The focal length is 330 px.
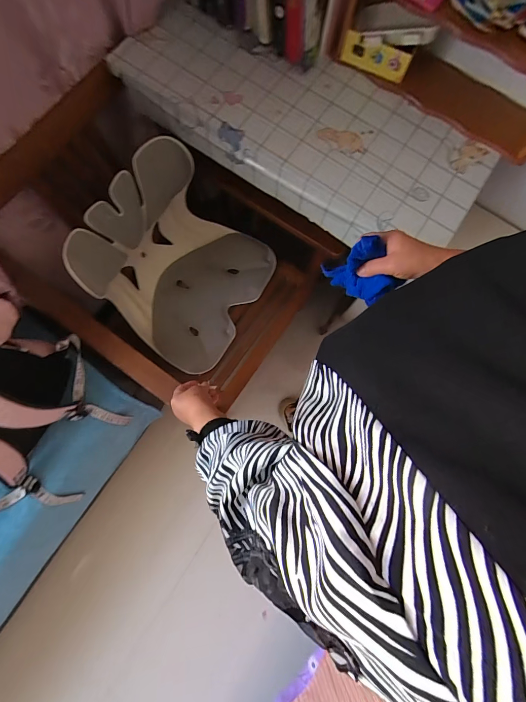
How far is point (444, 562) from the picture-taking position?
0.396 ft

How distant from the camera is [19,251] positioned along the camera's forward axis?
0.806 m

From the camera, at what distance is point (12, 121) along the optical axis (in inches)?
26.46

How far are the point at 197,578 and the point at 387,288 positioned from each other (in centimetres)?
161.8

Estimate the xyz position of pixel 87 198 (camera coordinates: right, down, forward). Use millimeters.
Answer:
(-453, -393, 856)

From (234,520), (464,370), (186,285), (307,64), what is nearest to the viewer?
(464,370)

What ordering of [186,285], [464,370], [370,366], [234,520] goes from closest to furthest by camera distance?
[464,370], [370,366], [234,520], [186,285]

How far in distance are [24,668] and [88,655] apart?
8.31 inches

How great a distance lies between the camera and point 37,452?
77.9 centimetres

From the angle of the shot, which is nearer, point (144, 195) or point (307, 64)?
point (307, 64)

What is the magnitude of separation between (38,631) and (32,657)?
76 mm

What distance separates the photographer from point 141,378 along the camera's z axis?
80.8cm

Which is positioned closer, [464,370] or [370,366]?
[464,370]

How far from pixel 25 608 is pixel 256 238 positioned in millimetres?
1589

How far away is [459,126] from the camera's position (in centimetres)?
72.7

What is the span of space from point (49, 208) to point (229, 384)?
0.642 meters

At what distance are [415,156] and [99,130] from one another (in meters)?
0.747

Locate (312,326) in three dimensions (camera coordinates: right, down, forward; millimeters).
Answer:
(210, -101, 1395)

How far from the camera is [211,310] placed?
3.423 ft

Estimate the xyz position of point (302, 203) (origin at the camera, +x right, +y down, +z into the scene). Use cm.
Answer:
(8.7, -32.1, 72.2)

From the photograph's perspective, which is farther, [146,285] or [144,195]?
[146,285]

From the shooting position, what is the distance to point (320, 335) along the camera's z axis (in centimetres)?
141.0

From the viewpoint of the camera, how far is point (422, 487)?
14.1 cm
